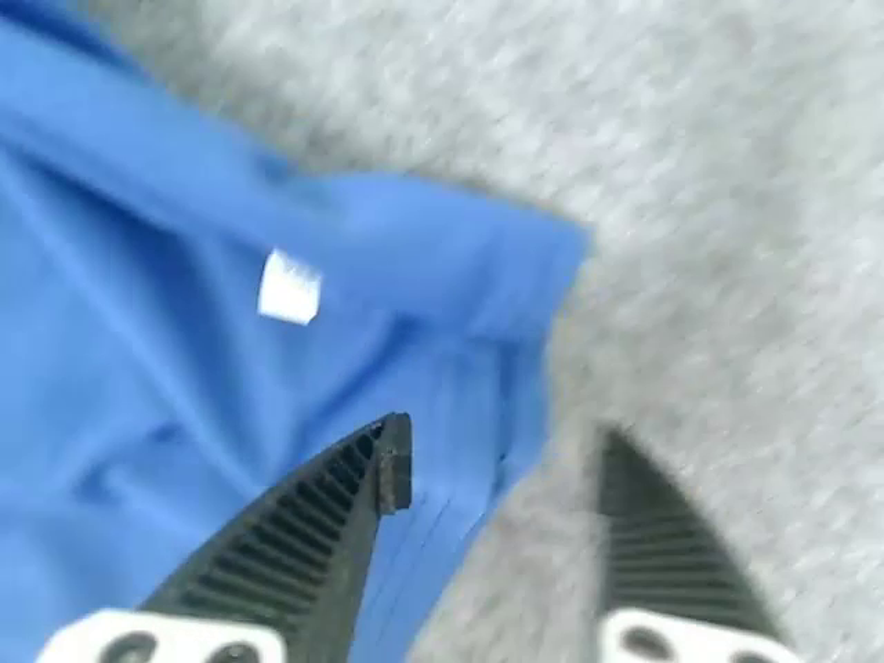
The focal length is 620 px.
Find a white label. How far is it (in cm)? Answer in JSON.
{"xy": [287, 289], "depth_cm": 18.8}
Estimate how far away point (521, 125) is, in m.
0.192
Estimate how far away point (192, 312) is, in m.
0.181
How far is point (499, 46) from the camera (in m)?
0.187
